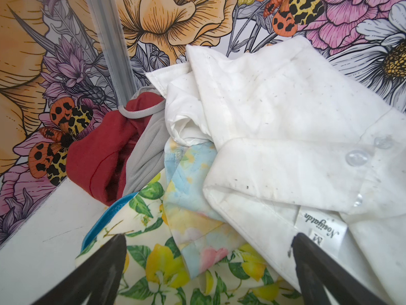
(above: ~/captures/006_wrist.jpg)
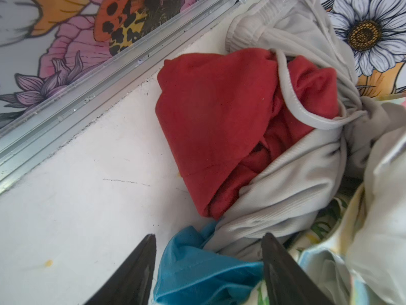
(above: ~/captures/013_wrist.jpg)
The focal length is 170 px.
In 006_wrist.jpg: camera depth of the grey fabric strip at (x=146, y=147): 203 mm
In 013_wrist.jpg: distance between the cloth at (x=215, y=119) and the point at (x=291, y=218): 94 mm
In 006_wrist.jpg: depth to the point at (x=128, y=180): 190 mm
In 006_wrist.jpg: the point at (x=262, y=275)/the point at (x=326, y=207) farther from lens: The point at (x=262, y=275)
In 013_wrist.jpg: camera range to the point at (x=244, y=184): 142 mm
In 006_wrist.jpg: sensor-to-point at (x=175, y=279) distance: 135 mm
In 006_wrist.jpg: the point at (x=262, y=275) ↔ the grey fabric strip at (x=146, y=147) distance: 165 mm
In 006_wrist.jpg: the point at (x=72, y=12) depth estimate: 306 mm
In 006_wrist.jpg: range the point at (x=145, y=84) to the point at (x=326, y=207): 471 mm
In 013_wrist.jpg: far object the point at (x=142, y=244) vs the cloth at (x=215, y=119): The cloth at (x=215, y=119)
